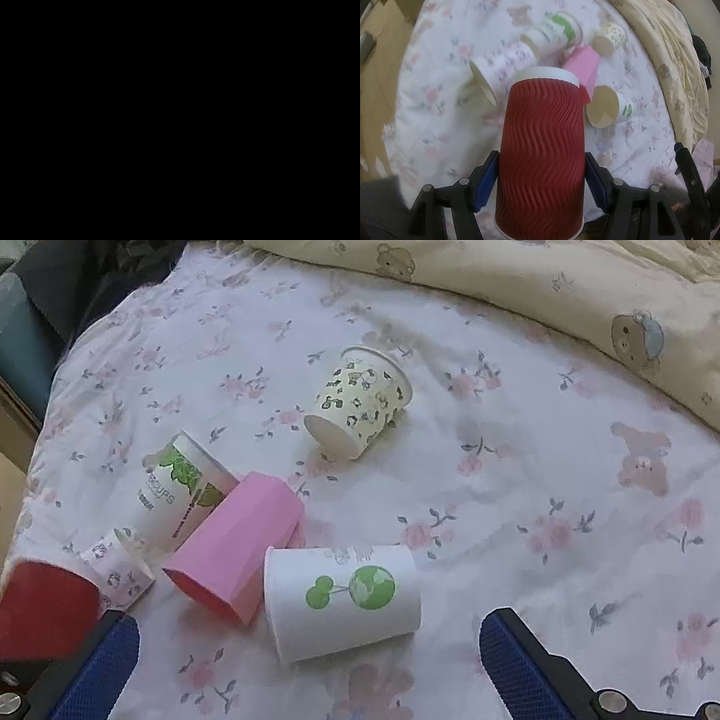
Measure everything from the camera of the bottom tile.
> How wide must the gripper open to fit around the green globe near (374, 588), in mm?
25 millimetres
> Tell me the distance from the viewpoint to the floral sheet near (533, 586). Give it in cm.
23 centimetres
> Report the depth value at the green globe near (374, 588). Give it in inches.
9 inches
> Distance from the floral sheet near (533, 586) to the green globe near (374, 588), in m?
0.11 metres
